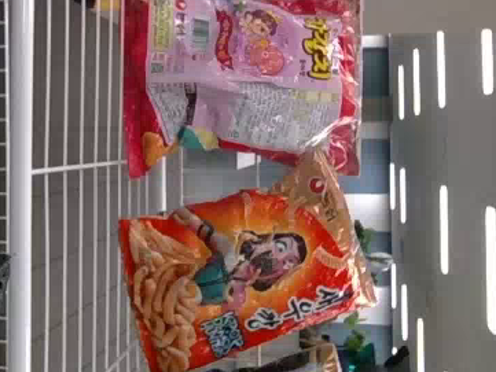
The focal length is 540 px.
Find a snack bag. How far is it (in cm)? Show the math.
Location: (230, 275)
Edge pixels: (132, 304), (352, 224)
Apparent size = sqrt((352 - 132)^2 + (304 - 224)^2) = 234 px
True size: about 20.2 cm
Depth = focal length * true size / apparent size = 540 * 20.2 / 234 = 46.6 cm
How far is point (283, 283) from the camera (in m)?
0.457
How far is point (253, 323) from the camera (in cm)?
47.3
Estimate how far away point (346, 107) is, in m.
0.490
